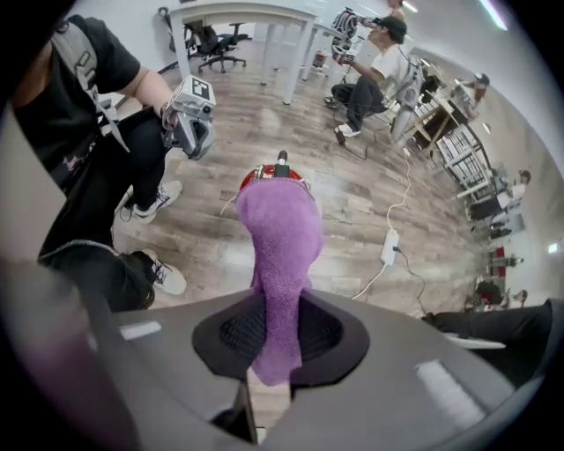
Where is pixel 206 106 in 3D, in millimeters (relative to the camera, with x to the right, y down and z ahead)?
(-173, -254, 213)

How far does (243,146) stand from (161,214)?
59.9 centimetres

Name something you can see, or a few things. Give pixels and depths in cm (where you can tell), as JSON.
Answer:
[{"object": "hanging cloth", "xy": [280, 238]}, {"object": "fire extinguisher", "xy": [280, 164], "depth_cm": 17.0}]

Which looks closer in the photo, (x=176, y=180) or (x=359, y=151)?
(x=176, y=180)

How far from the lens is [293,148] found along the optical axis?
0.790 m

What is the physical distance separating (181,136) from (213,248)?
1.580 feet

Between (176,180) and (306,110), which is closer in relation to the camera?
(176,180)

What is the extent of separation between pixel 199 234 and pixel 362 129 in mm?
1609

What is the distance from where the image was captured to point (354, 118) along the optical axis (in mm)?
807

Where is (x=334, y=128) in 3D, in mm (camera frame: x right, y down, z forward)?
(412, -786, 955)

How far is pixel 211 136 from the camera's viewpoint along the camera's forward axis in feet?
0.792

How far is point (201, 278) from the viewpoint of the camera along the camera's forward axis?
1.671ft

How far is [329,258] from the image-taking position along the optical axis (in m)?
0.639

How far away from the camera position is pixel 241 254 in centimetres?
57.3

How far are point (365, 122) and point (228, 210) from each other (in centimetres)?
161.3

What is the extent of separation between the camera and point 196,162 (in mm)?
651

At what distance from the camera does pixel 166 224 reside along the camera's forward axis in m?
0.539
